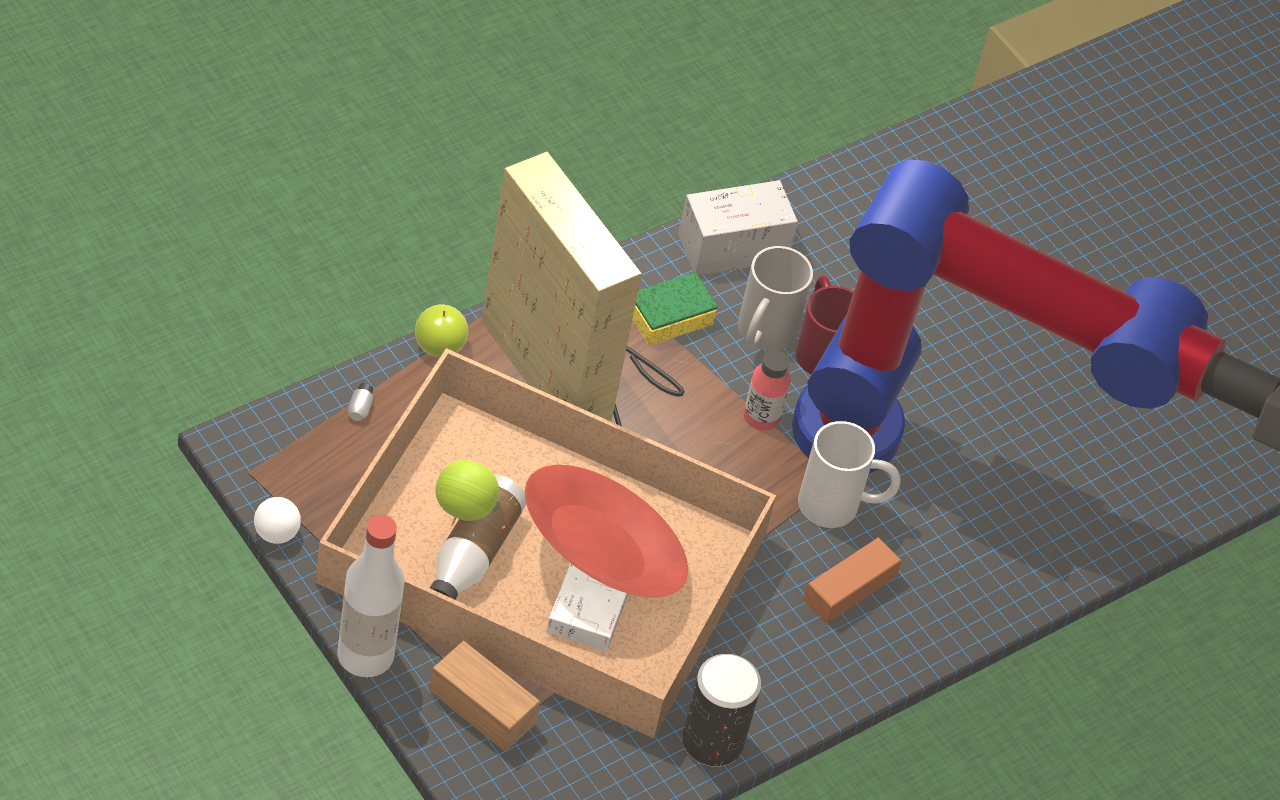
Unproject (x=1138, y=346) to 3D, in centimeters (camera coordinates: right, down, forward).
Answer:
(51.4, -5.5, 373.0)

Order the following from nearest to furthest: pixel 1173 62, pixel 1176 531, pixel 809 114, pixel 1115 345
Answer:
pixel 1115 345 < pixel 1176 531 < pixel 1173 62 < pixel 809 114

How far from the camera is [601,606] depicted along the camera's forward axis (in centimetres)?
385.2

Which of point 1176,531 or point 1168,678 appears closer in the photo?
point 1176,531

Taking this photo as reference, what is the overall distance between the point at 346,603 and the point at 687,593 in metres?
0.402

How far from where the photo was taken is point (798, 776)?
4884 mm

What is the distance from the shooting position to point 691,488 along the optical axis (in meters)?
3.963

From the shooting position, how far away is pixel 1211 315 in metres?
4.256

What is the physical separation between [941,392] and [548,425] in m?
0.468

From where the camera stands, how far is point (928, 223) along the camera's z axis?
12.268 ft

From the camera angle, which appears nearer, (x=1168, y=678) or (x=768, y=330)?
(x=768, y=330)

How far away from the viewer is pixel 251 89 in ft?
18.067

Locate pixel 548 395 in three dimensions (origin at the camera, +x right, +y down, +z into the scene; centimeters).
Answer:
(-10.0, -0.5, 395.8)

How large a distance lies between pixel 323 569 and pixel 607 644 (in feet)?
1.022

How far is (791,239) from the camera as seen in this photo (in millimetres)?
4189

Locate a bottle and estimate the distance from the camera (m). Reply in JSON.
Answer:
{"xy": [477, 541], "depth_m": 3.851}

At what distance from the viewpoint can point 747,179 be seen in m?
5.527

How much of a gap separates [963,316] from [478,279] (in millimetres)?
1291

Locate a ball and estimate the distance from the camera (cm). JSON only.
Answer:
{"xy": [277, 520], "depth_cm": 384.9}
